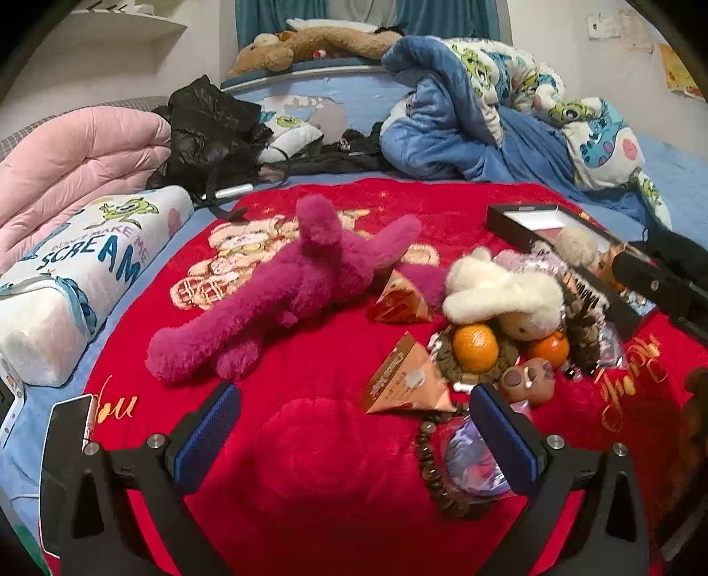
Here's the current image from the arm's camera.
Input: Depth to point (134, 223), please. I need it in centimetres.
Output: About 35.2 centimetres.
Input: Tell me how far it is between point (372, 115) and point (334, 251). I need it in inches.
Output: approx 45.7 inches
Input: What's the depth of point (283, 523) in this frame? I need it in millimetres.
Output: About 106 millimetres.
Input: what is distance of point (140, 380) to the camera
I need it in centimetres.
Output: Roughly 17.3 centimetres.
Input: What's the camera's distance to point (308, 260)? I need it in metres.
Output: It's about 0.191 metres away.
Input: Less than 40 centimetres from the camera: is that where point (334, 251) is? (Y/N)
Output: Y.
